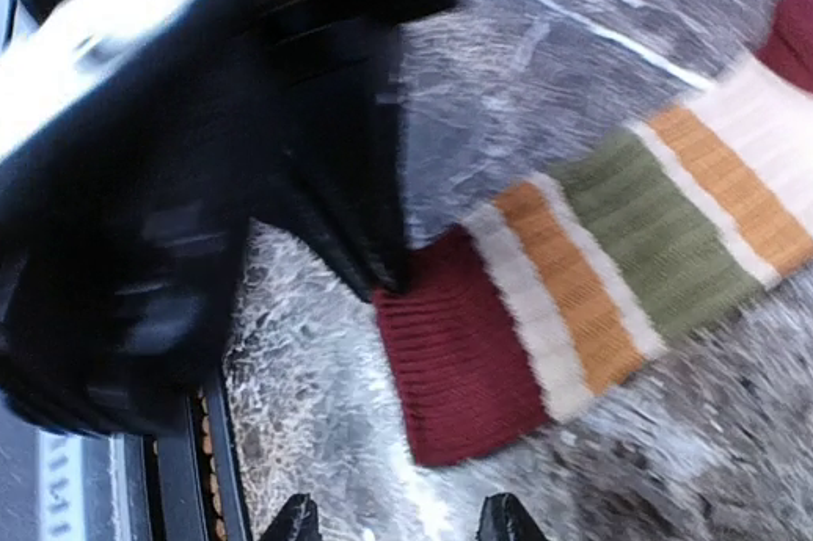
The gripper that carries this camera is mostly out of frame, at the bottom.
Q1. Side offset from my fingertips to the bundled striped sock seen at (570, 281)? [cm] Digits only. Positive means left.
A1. -5.0

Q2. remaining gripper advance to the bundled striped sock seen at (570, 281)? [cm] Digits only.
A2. 7.3

